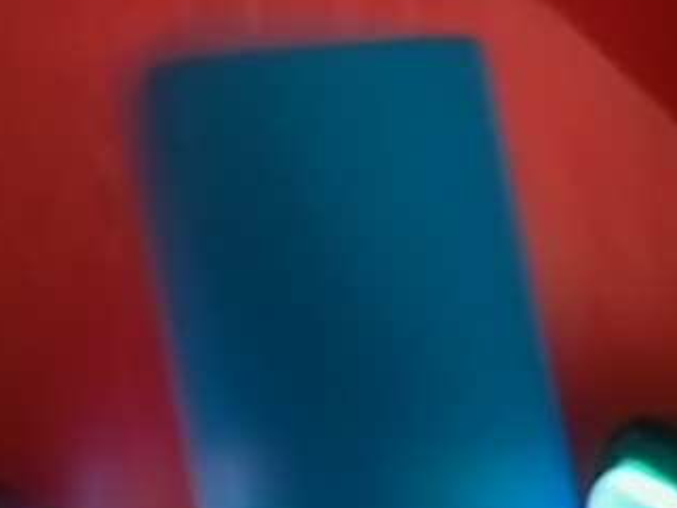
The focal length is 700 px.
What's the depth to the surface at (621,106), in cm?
8 centimeters

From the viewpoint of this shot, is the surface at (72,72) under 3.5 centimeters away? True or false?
false

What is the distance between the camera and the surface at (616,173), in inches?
3 inches

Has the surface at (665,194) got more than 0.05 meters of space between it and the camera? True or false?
true

